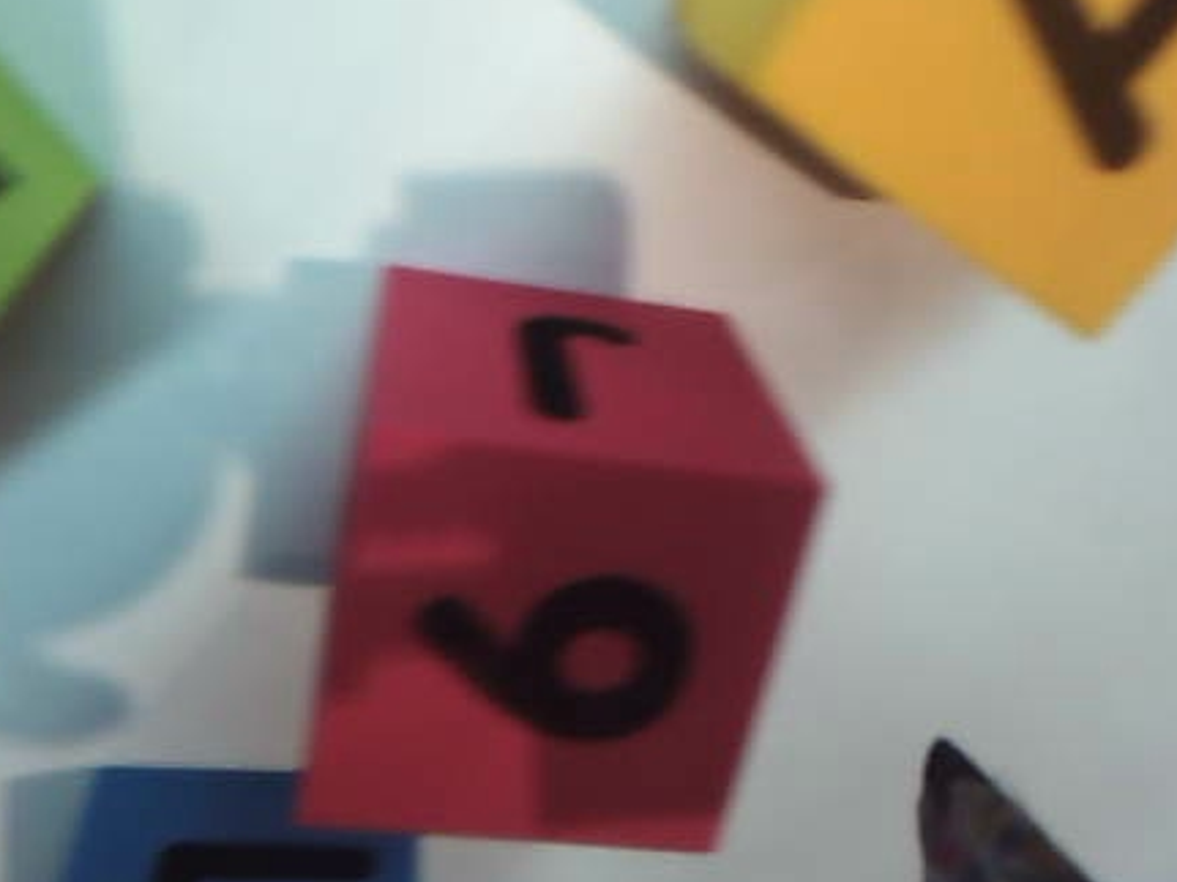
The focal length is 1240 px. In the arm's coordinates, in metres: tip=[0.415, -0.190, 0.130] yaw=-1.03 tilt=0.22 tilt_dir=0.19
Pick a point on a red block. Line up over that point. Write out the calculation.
Red block: pixel (561, 561)
Where the gripper would land: (441, 573)
Error right in the picture ~ 0.012 m
Error up in the picture ~ 0.001 m
Picture right, in the arm's axes = (cos(yaw), sin(yaw)) = (cos(-1.03), sin(-1.03)) = (0.515, -0.857)
Picture up, in the arm's axes = (-sin(yaw), cos(yaw)) = (0.857, 0.515)
Move = error right * picture right + error up * picture up = 0.012 * (0.515, -0.857) + 0.001 * (0.857, 0.515) = (0.007, -0.010) m
Target = tip + move = (0.415, -0.190) + (0.007, -0.010) = (0.422, -0.200) m
Distance to move = sqrt(0.007**2 + (-0.010)**2) = 0.012 m
Already lined up (within 0.02 m)? 0.012 < 0.02, so yes
